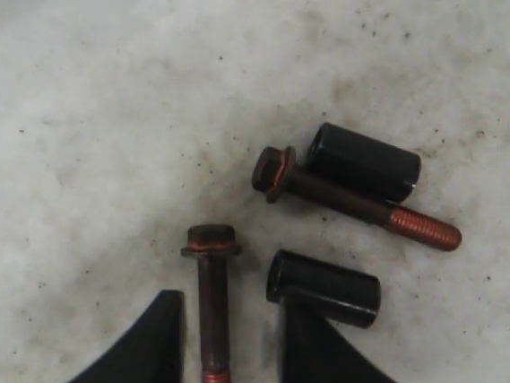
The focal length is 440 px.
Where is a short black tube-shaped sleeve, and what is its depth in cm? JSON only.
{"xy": [324, 287], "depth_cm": 14.0}
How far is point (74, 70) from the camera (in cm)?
15.7
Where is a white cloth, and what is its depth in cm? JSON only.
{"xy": [53, 135], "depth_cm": 15.5}
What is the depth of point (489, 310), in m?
0.157
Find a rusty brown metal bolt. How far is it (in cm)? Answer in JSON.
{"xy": [211, 296], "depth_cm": 14.3}
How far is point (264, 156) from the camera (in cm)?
14.7
